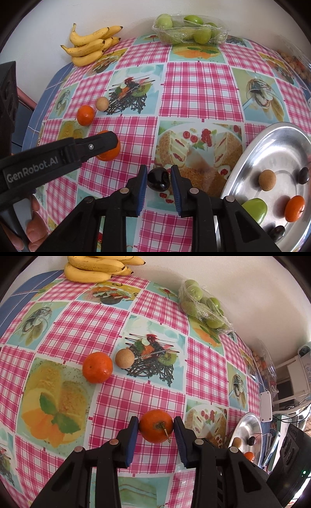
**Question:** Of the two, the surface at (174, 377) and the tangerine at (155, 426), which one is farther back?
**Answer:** The surface at (174, 377)

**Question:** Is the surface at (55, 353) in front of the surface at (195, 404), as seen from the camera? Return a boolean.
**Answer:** True

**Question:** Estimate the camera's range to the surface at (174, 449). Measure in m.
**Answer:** 0.156 metres

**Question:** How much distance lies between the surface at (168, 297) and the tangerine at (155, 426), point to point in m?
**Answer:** 0.319 metres

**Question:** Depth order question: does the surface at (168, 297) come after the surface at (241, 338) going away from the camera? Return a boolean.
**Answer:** False

